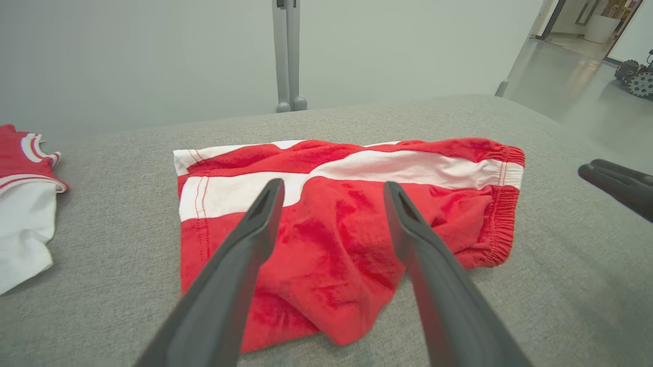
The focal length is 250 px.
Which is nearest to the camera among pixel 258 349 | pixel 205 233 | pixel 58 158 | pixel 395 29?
pixel 258 349

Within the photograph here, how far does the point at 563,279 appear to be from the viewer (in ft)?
0.658

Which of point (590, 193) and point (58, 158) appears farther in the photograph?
point (590, 193)

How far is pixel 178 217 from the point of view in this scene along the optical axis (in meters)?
0.209

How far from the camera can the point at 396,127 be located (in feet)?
1.192

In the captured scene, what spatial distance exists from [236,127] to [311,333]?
10.94 inches

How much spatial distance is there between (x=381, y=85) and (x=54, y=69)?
31.02 inches

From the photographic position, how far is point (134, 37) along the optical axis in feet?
1.548

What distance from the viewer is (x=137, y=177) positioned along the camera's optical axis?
0.244 m

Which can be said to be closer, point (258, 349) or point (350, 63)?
point (258, 349)

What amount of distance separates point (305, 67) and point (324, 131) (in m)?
0.402

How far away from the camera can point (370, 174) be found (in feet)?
0.679

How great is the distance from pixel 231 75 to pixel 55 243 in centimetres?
50.3

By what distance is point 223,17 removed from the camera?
0.513 metres

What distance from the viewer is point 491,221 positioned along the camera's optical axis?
190 millimetres

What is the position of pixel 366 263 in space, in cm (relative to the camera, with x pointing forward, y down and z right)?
(15.7, 5.5, 2.6)

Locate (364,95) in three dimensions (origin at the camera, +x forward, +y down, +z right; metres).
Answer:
(0.792, -0.260, 0.124)

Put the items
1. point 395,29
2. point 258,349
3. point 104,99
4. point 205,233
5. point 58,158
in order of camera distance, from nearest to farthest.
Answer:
point 258,349 < point 205,233 < point 58,158 < point 104,99 < point 395,29

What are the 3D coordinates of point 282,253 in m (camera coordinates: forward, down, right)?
(0.161, 0.049, -0.028)

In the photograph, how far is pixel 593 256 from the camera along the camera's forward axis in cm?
22.1

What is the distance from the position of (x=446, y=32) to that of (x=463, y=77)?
219mm

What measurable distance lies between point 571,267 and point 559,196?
4.08 inches

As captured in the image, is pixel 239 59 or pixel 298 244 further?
pixel 239 59
